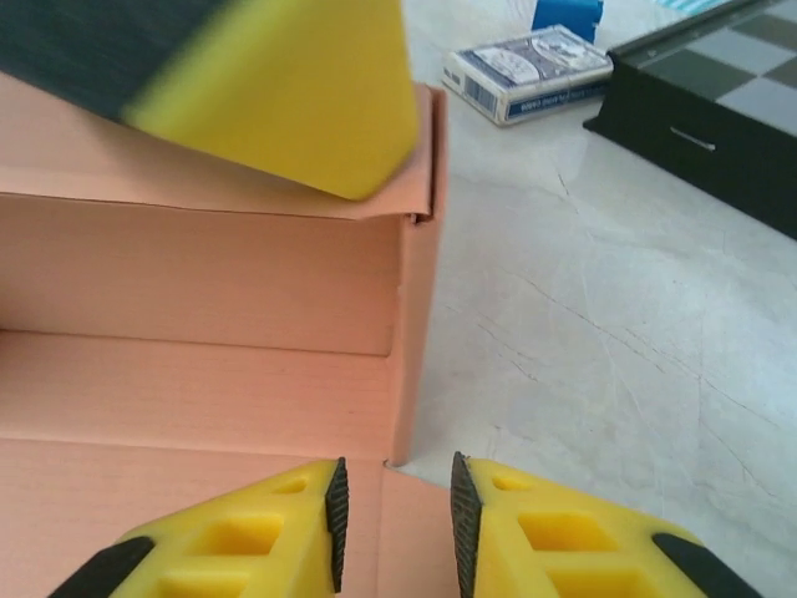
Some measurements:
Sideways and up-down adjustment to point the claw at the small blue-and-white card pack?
right: 7.5 centimeters, then up: 6.5 centimeters
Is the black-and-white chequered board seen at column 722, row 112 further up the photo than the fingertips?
yes
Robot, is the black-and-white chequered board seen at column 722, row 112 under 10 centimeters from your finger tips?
no
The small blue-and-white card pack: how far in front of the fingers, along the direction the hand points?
23.7 centimeters
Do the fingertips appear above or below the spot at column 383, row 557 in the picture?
above
